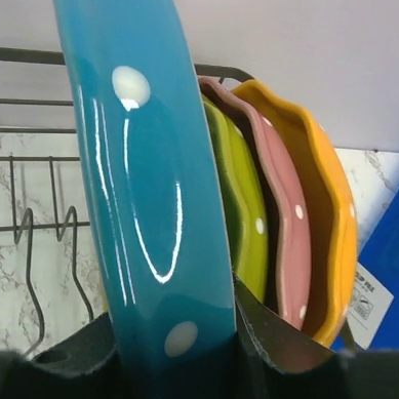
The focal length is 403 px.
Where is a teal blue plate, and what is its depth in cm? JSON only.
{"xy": [147, 179], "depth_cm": 7.7}
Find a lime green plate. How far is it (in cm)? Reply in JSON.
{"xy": [239, 196], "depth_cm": 16.6}
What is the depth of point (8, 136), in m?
0.35
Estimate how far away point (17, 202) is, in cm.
32.9
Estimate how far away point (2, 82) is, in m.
0.31
